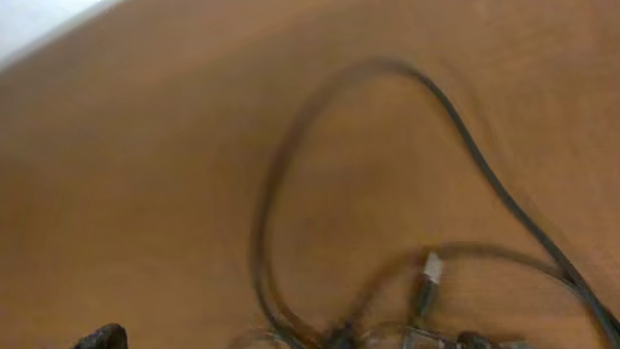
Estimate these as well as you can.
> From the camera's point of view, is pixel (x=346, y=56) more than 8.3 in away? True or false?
True.
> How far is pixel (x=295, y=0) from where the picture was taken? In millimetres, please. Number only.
398
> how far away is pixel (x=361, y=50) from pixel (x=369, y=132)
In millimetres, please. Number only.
66
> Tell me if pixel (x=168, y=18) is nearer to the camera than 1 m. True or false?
True.
